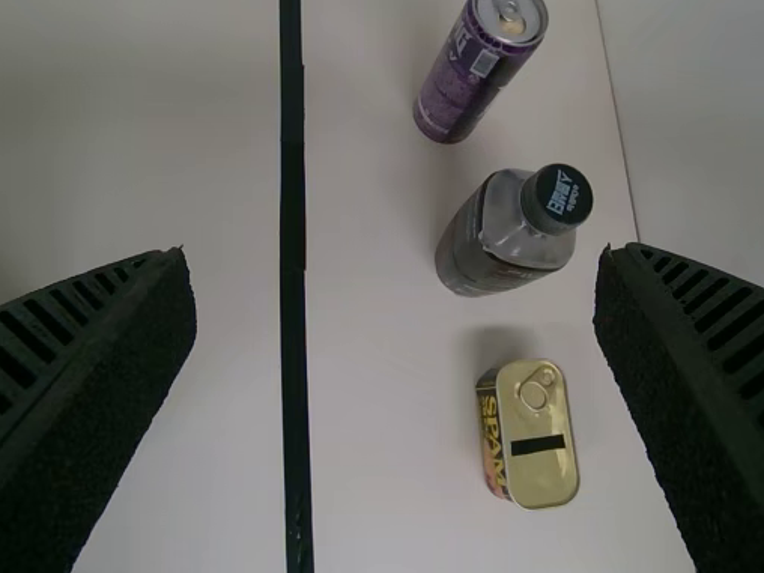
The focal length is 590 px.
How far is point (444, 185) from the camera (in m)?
0.506
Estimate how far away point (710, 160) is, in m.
0.468
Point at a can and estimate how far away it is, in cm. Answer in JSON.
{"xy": [498, 30], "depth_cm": 38.4}
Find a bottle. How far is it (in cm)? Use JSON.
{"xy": [512, 233], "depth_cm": 36.3}
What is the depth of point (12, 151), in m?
0.417
